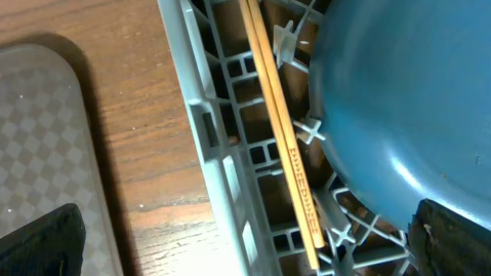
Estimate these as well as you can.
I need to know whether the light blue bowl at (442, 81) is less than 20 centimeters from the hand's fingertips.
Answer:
yes
